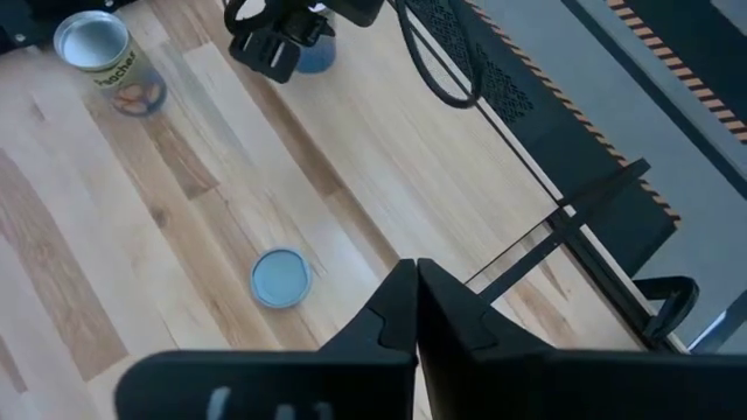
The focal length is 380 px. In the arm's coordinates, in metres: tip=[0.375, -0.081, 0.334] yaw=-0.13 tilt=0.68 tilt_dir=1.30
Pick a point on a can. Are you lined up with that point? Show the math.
Can: pixel (95, 46)
Going straight down, the gripper lands at: (355, 322)
Offset right in the image: about -0.277 m
Offset up in the image: about 0.266 m
Image right, in the arm's axes = (cos(yaw), sin(yaw)) = (cos(-0.13), sin(-0.13)) = (0.992, -0.130)
Image up, in the arm's axes = (-sin(yaw), cos(yaw)) = (0.130, 0.992)
Move = offset right * image right + offset up * image up = -0.277 * (0.992, -0.130) + 0.266 * (0.130, 0.992) = (-0.240, 0.300) m
Goal = tip + move = (0.375, -0.081) + (-0.240, 0.300) = (0.135, 0.219) m
Length of the move = sqrt((-0.240)^2 + 0.300^2) = 0.384 m
Lined up (within 0.02 m)? 0.384 >= 0.02, so no
